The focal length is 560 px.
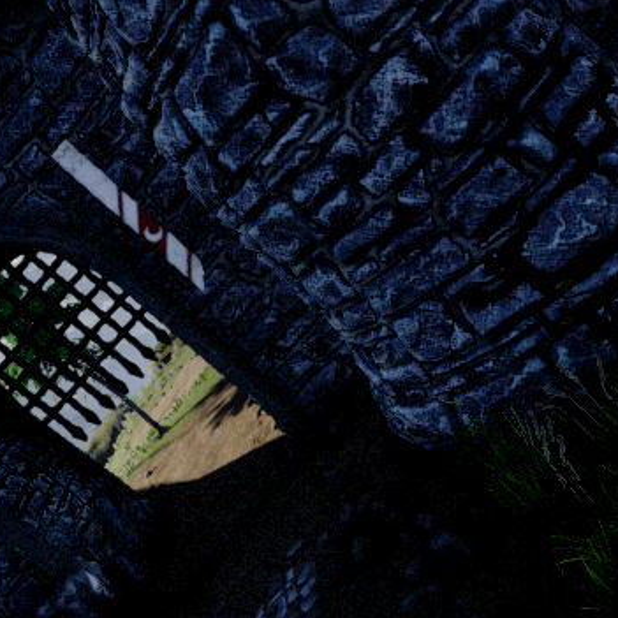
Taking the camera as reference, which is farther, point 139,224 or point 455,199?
point 139,224

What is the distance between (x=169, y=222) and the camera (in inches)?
356

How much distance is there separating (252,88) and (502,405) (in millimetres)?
3880

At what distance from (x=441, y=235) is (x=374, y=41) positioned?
172 cm

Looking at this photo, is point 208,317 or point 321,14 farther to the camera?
point 208,317

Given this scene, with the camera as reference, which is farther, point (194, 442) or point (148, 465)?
point (148, 465)

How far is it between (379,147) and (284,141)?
822mm

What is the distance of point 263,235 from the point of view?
235 inches

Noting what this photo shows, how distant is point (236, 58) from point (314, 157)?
1037 mm

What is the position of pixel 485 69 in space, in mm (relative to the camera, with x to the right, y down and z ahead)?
(1416, -1964, 5208)

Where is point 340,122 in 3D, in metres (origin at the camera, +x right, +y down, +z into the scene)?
(0.23, -1.56, 5.09)

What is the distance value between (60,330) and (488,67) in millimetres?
9733

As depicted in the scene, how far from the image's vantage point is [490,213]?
5.35 m

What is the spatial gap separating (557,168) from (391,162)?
1487 mm

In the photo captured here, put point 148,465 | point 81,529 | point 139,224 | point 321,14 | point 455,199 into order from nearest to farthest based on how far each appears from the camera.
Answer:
1. point 321,14
2. point 455,199
3. point 139,224
4. point 81,529
5. point 148,465

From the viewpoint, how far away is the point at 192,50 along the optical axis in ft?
16.5

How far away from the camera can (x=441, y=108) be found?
5.11m

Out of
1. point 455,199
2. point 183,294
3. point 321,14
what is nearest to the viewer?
point 321,14

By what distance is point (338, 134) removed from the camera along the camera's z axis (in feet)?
16.8

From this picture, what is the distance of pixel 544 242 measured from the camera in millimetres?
5392

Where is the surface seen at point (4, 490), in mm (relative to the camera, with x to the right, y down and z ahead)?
(-5998, 3564, 10063)

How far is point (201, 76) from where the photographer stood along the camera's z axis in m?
5.06

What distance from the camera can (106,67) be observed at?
6.02 m
